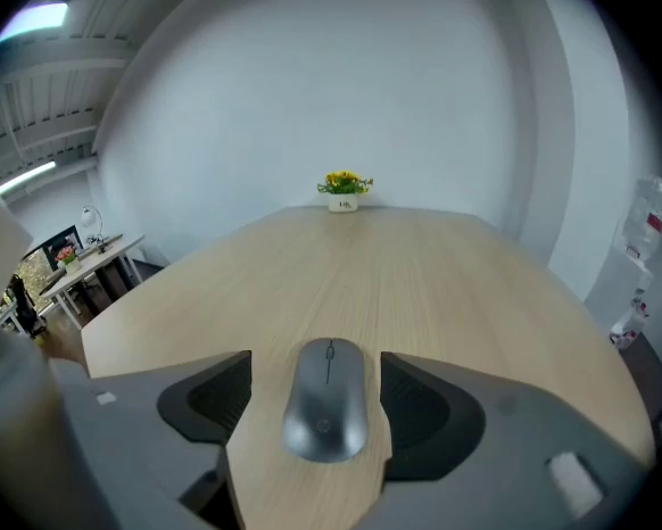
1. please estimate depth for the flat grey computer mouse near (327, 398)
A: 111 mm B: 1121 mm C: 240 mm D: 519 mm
A
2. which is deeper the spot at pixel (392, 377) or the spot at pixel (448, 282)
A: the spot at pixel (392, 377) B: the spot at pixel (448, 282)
B
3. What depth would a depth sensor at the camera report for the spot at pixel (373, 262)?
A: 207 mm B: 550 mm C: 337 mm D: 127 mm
C
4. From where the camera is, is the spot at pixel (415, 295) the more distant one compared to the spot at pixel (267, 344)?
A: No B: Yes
B
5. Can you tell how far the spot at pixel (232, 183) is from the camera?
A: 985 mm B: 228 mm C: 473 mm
A
